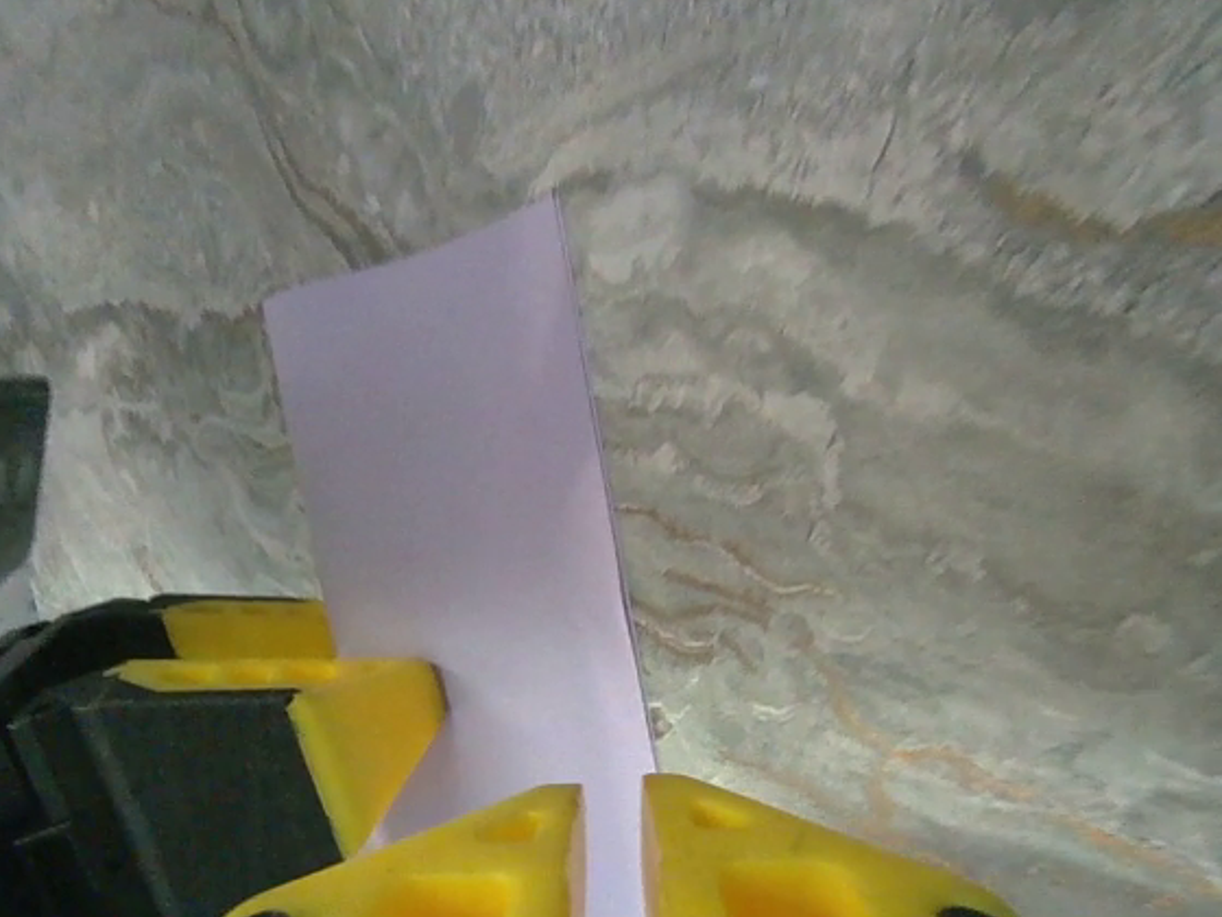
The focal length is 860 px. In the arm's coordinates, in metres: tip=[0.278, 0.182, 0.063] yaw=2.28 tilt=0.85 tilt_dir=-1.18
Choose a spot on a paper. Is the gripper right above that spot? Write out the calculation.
Paper: pixel (430, 370)
Where the gripper would land: (856, 685)
Gap right in the picture: about -0.106 m
Gap up in the picture: about 0.044 m
Picture right, in the arm's axes = (cos(yaw), sin(yaw)) = (cos(2.28), sin(2.28)) = (-0.651, 0.759)
Picture up, in the arm's axes = (-sin(yaw), cos(yaw)) = (-0.759, -0.651)
Move = gap right * picture right + gap up * picture up = -0.106 * (-0.651, 0.759) + 0.044 * (-0.759, -0.651) = (0.036, -0.109) m
Target = tip + move = (0.278, 0.182) + (0.036, -0.109) = (0.314, 0.073) m
Distance to move = sqrt(0.036^2 + (-0.109)^2) = 0.115 m
Lined up (within 0.02 m)? 0.115 >= 0.02, so no
